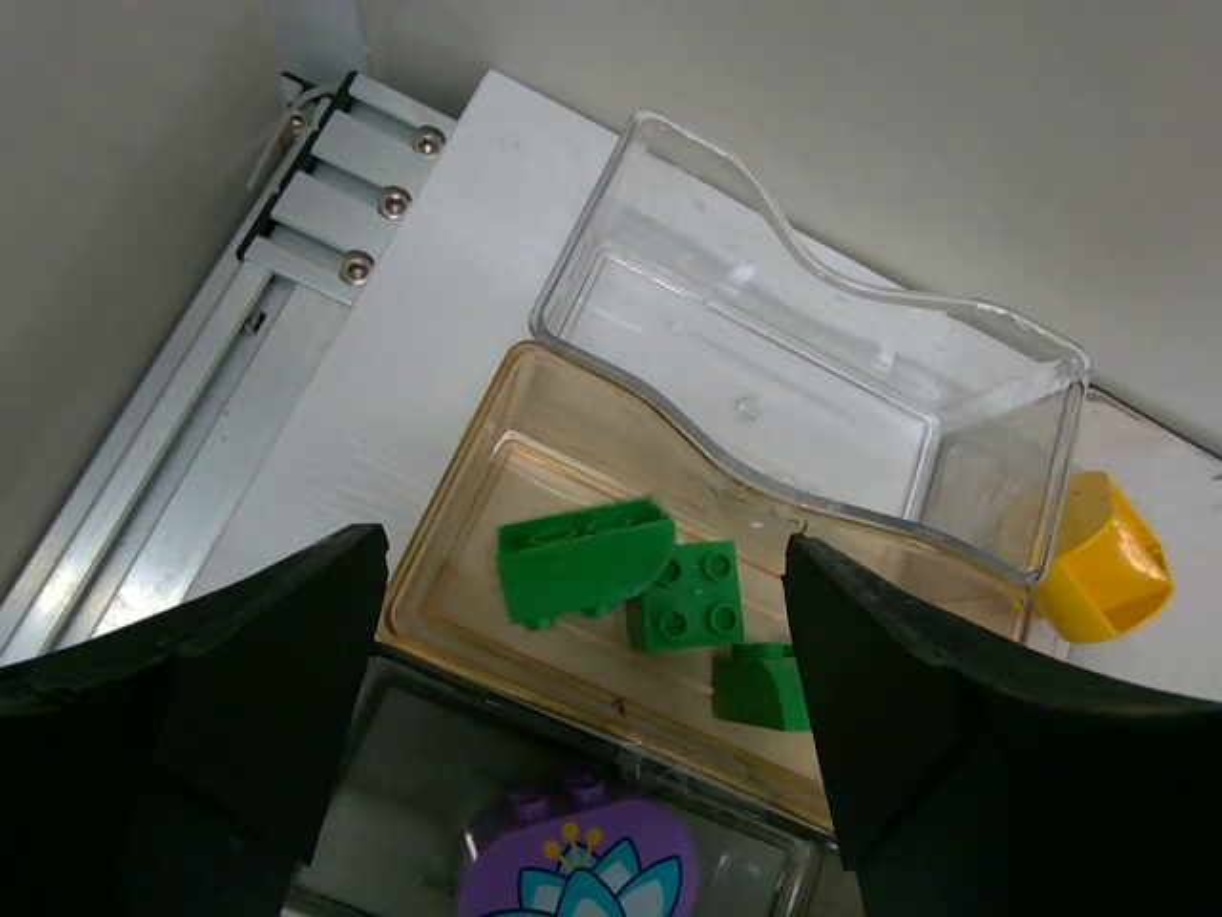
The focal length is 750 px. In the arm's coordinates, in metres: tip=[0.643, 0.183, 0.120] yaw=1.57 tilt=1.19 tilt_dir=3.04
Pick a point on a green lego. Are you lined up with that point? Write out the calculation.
Green lego: at (690, 610)
Going straight down, the gripper lands at: (540, 582)
Error right in the image ≈ 0.048 m
Error up in the image ≈ -0.003 m
Image right, in the arm's axes = (cos(yaw), sin(yaw)) = (cos(1.57), sin(1.57)) = (0.001, 1.000)
Image up, in the arm's axes = (-sin(yaw), cos(yaw)) = (-1.000, 0.001)
Move = error right * image right + error up * image up = 0.048 * (0.001, 1.000) + (-0.003) * (-1.000, 0.001) = (0.003, 0.048) m
Target = tip + move = (0.643, 0.183) + (0.003, 0.048) = (0.646, 0.231) m
Distance to move = sqrt(0.003^2 + 0.048^2) = 0.048 m
Lined up (within 0.02 m)? 0.048 >= 0.02, so no
